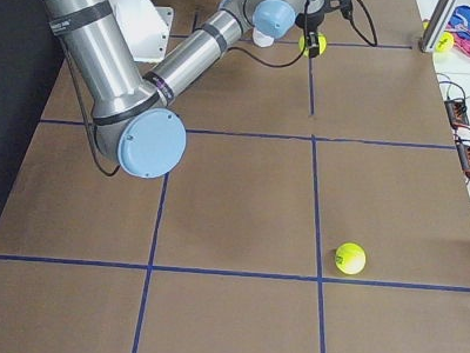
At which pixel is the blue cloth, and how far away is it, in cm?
(464, 20), 167.9 cm
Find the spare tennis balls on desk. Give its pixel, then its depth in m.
(447, 41), 1.547 m
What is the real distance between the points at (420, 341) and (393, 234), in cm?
24.6
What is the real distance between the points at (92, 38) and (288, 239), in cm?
67.0
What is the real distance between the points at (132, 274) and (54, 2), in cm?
64.1
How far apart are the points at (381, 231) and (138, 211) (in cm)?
61.4
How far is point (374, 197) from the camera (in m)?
1.13
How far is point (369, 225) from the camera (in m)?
1.09
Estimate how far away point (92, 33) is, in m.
0.64
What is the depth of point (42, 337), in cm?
93.6
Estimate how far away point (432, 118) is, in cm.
128.1
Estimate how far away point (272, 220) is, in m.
1.09
